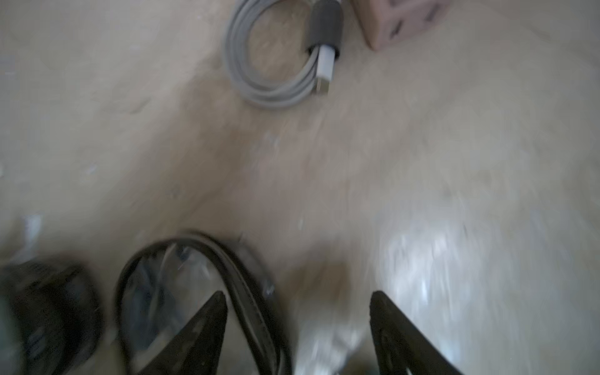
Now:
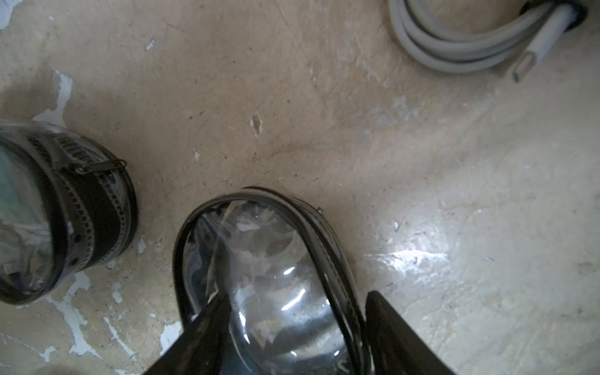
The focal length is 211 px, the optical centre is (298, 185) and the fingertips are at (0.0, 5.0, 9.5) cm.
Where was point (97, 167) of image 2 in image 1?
[53, 279]
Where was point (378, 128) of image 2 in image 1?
[260, 159]
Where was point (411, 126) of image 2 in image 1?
[281, 148]
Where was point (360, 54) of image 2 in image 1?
[231, 117]
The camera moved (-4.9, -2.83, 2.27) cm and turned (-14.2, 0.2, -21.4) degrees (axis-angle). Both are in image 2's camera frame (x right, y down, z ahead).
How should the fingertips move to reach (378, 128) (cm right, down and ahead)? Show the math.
Same point in image 1: (260, 159)
Lens distortion: small
Corrected for the turn = (260, 159) rotated by (14.2, -0.2, 21.4) degrees = (280, 91)
Disparity in x = 280 − 378 = -98 px
Pixels from centre = 280 − 298 = -18 px
Depth = (focal length × move right − pixels from centre × move ahead) / disparity = (211 × (-4.9) − (-18) × 2.27) / (-98) = (-1033.9 − (-40.86)) / (-98) = -993.04 / (-98) = 10.1 cm
Right of the camera ≈ 3.8 cm
Down from the camera ≈ -2.5 cm
From the fingertips = (right, down, depth) − fingertips = (3.8, -2.5, 10.1) − (0.0, 5.0, 9.5) = (3.8, -7.5, 0.6) cm
Between the fingers? no
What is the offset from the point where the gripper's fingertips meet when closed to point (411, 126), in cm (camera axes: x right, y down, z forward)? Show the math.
Same point in image 1: (281, 148)
Lens distortion: small
Corrected for the turn = (281, 148) rotated by (14.2, -0.2, 21.4) degrees = (305, 87)
Disparity in x = 305 − 411 = -106 px
Pixels from centre = 305 − 298 = 7 px
Depth = (focal length × move right − pixels from centre × move ahead) / disparity = (211 × (-4.9) − 7 × 2.27) / (-106) = (-1033.9 − 15.89) / (-106) = -1049.79 / (-106) = 9.9 cm
Right of the camera ≈ 5.3 cm
Down from the camera ≈ -2.6 cm
From the fingertips = (right, down, depth) − fingertips = (5.3, -2.6, 9.9) − (0.0, 5.0, 9.5) = (5.3, -7.6, 0.4) cm
Between the fingers? no
